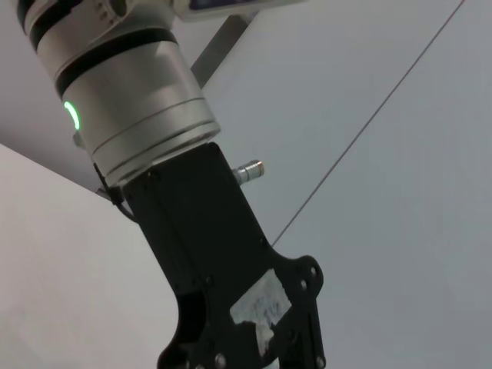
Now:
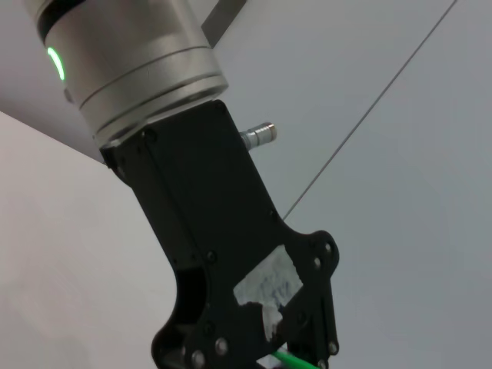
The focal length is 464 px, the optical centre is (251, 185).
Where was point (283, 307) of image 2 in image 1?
[274, 325]
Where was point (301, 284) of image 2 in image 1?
[290, 304]
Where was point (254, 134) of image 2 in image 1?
[245, 171]
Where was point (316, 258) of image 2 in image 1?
[302, 281]
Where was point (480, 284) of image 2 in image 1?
[462, 305]
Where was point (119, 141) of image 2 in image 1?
[127, 180]
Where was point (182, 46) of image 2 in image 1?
[182, 98]
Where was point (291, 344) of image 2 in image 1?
[284, 359]
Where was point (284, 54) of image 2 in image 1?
[268, 90]
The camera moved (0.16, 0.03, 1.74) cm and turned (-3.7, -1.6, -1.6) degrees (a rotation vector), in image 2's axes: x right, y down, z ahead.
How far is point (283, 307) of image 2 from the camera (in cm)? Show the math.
Match in image 1: (274, 325)
Lens distortion: small
Without the rotation = (274, 325) rotated by (3.7, 1.6, 1.6) degrees = (283, 294)
Shift in y = 294 - 307 = -13 px
Pixels from centre = 294 - 185 = 109 px
Depth = (focal length * move down - pixels from centre * move ahead) / shift = (464 * 0.03 - 109 * 1.74) / (-13) = (13.92 - 189.66) / (-13) = -175.74 / (-13) = 13.5 cm
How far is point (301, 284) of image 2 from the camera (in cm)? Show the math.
Match in image 1: (290, 304)
Lens distortion: small
Without the rotation = (290, 304) rotated by (3.7, 1.6, 1.6) degrees = (300, 274)
Shift in y = 274 - 284 = -10 px
Pixels from centre = 274 - 185 = 89 px
Depth = (focal length * move down - pixels from centre * move ahead) / shift = (464 * 0.03 - 89 * 1.74) / (-10) = (13.92 - 154.86) / (-10) = -140.94 / (-10) = 14.1 cm
